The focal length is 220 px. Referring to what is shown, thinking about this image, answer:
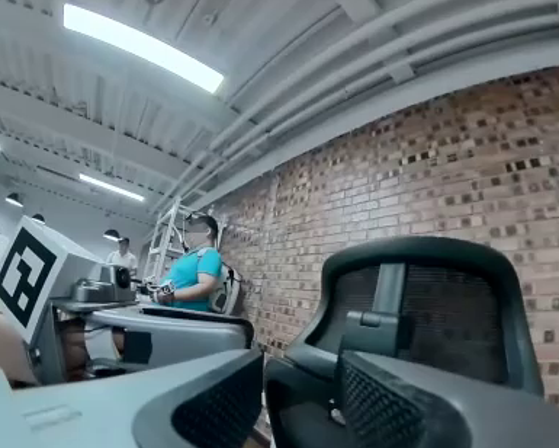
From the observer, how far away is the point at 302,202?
5.475ft

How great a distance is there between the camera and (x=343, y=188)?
1.41 m

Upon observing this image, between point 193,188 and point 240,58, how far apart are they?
83.79 inches

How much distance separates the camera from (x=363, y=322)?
20.1 cm

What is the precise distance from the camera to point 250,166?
2607mm

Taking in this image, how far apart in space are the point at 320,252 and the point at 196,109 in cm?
186.0

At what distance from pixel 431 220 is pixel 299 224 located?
35.82 inches

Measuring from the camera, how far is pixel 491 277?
170 mm

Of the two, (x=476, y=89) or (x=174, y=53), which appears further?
(x=174, y=53)

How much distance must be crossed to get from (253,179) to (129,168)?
2842 mm

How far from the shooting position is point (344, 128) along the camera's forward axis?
1.59 meters

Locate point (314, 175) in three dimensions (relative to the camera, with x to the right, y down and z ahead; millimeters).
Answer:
(267, -381, 1677)

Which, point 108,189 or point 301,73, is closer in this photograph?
point 301,73

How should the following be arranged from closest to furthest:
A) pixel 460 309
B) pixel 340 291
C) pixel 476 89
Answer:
pixel 460 309 → pixel 340 291 → pixel 476 89

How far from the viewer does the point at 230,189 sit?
2.85 m

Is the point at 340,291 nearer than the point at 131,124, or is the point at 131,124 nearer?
the point at 340,291

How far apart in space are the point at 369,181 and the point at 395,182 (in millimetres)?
176

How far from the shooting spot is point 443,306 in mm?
195

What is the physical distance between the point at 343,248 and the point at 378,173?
500 mm

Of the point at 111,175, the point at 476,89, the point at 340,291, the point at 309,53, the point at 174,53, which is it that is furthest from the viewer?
the point at 111,175

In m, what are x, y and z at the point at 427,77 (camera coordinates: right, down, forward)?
(0.970, -1.011, 1.151)

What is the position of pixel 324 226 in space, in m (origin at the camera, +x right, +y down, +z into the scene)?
(0.295, 0.013, 1.421)

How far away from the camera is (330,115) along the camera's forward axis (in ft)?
5.81
